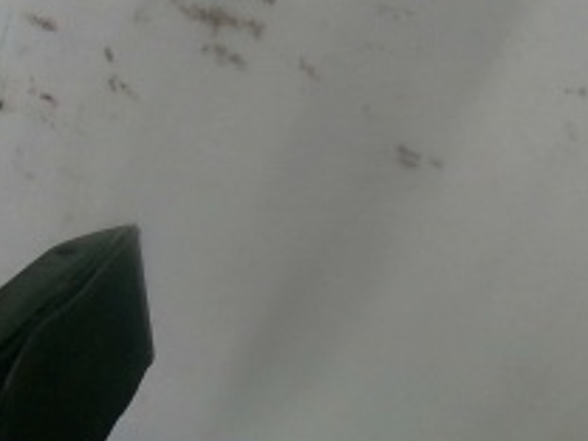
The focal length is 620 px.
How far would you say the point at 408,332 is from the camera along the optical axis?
0.22 m

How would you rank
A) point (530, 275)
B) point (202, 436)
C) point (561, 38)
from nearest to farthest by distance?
point (561, 38), point (530, 275), point (202, 436)

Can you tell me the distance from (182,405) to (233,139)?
10.4 centimetres

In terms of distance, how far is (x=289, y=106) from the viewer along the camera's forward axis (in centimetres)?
20.3

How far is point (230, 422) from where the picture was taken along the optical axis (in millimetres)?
239

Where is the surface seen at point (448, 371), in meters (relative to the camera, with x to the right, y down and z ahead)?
(0.057, 0.056, 0.223)

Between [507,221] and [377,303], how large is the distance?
5.4cm

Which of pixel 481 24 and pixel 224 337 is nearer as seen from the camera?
pixel 481 24

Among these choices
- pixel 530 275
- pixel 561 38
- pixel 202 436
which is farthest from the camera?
pixel 202 436

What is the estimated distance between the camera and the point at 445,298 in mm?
215

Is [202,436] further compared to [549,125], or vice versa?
[202,436]

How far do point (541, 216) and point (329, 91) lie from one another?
0.274 feet

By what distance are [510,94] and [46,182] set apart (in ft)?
0.52

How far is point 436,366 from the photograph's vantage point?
0.22 metres

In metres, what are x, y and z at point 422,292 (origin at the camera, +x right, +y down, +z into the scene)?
(0.046, 0.026, 0.215)

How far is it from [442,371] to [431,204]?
6.4 cm

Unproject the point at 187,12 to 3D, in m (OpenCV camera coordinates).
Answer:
(-0.033, -0.066, 0.198)

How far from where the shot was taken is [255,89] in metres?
0.20

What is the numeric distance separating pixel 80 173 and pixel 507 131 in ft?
0.47

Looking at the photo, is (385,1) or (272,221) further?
(272,221)

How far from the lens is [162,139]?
211 mm

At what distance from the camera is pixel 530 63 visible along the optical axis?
190 millimetres

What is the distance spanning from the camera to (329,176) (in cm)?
20.8
